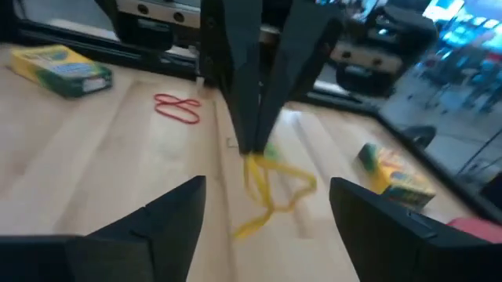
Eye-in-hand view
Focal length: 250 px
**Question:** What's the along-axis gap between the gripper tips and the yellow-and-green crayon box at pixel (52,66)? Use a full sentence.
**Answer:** In the pointing direction, the distance still to close between the jaws and the yellow-and-green crayon box at pixel (52,66) is 24.9 cm.

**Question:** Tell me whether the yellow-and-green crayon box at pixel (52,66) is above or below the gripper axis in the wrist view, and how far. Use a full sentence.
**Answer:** In the gripper frame, the vertical correction needed to align with the yellow-and-green crayon box at pixel (52,66) is 3.3 cm up.

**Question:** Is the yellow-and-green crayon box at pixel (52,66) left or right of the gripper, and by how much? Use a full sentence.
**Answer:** Compared with the fingertips, the yellow-and-green crayon box at pixel (52,66) sits off to the side by 27.0 cm to the left.

